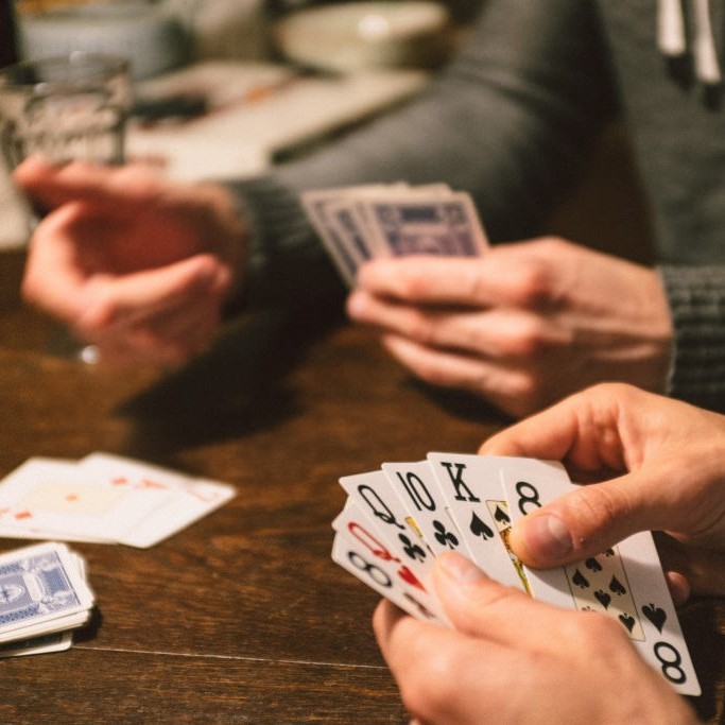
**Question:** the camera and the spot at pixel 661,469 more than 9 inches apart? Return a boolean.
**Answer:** True

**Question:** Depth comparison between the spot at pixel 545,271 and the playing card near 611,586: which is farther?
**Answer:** The spot at pixel 545,271

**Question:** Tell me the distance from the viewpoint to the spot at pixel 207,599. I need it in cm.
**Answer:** Approximately 52.9 centimeters

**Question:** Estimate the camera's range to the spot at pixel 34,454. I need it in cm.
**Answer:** Approximately 62.9 centimeters

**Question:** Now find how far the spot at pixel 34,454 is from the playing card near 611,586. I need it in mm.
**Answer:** Approximately 264 millimeters

